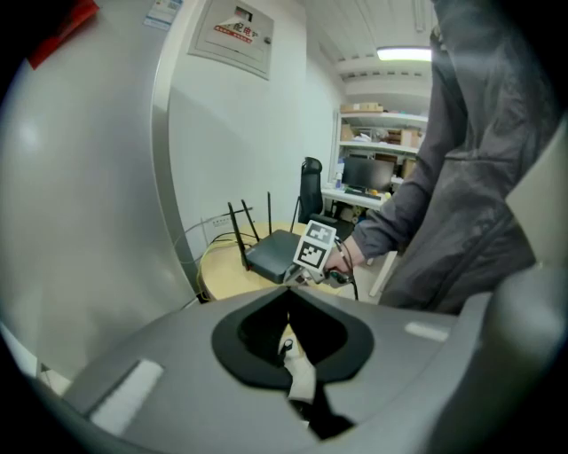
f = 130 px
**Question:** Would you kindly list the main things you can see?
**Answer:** A router, table, office chair, monitor, shelves, a person and a gripper

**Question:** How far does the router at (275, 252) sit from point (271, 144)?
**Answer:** ~69.1 cm

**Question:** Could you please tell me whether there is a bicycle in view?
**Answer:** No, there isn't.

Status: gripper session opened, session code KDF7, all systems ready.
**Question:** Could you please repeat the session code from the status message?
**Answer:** The session code is KDF7.

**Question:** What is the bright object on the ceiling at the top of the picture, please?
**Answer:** A ceiling light

